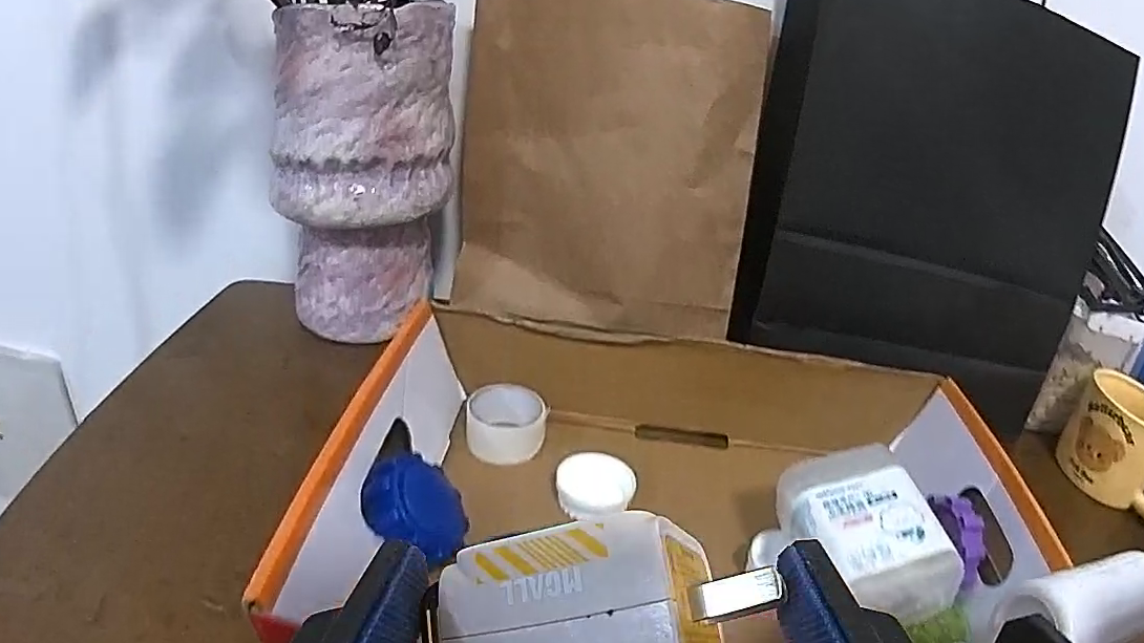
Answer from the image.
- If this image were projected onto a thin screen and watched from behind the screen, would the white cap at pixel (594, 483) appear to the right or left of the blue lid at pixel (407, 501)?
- left
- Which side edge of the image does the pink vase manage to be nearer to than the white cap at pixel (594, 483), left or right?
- left
